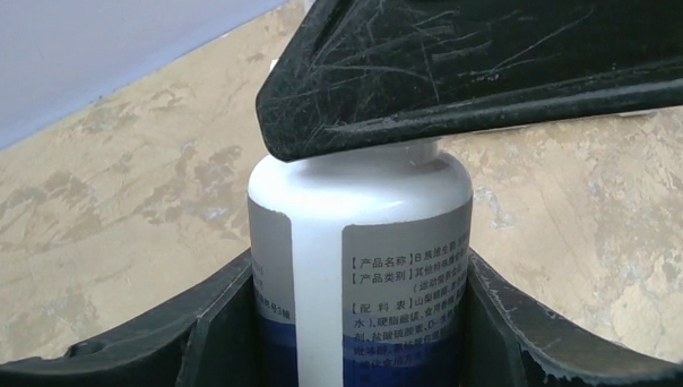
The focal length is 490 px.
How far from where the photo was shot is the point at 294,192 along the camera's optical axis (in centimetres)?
9.4

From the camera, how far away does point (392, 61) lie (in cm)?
8.1

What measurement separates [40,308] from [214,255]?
0.535 feet

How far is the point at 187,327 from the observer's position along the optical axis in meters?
0.086

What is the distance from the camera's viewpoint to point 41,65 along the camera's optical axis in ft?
1.935

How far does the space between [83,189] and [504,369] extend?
22.57 inches

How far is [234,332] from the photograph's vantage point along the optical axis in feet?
0.343

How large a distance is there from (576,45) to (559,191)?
49.2 centimetres

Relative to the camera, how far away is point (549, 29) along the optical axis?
6.9 centimetres

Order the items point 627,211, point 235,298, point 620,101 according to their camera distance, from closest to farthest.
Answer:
point 620,101, point 235,298, point 627,211

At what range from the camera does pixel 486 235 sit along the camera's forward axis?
494 mm

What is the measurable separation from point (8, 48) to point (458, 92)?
628 millimetres

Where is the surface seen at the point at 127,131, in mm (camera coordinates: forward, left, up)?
(604, 253, 74)

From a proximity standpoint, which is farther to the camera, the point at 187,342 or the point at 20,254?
the point at 20,254

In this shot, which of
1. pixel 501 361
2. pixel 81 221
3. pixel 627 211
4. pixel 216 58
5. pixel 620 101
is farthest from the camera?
pixel 216 58

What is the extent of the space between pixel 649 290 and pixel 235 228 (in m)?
0.417

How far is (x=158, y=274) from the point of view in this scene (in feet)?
1.642

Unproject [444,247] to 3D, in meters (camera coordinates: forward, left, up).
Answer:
(0.097, -0.021, -0.011)

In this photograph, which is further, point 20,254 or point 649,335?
point 20,254

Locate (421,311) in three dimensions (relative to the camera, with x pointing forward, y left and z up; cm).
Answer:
(9.8, -1.6, -2.4)

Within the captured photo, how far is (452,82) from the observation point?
77mm

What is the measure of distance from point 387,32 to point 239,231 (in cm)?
45.8

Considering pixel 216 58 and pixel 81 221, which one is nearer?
pixel 81 221
